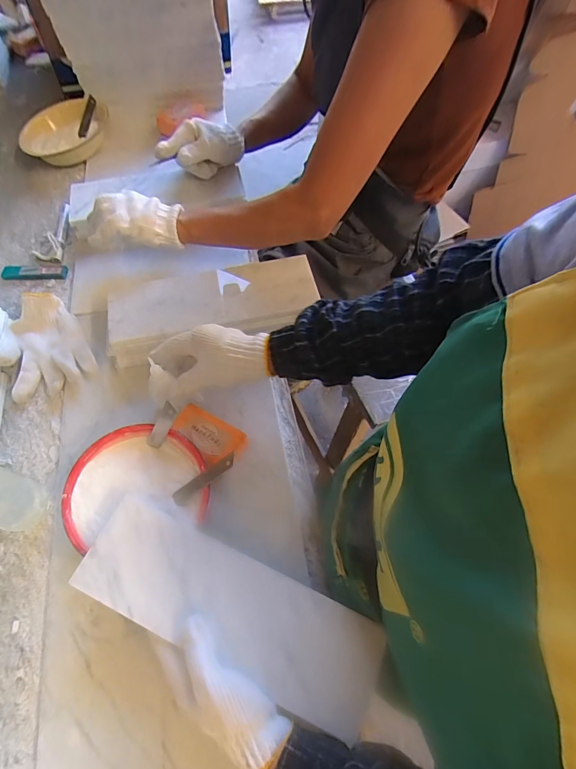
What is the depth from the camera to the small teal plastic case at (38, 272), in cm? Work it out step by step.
Edge pixels: (1, 273), (68, 273)
Real size parallel to the image plane ≈ 11.7 cm
Apparent size = 68 − 1 = 67 px
Focal length ≈ 360 px
Depth = focal length × real size / apparent size = 360 × 11.7 / 67 = 62.9 cm
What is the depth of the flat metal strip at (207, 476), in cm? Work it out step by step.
Edge pixels: (174, 502), (234, 456)
Real size parallel to the image plane ≈ 8.8 cm
Apparent size = √((234 − 174)² + (502 − 456)²) = 76 px
Depth = focal length × real size / apparent size = 360 × 8.8 / 76 = 41.7 cm
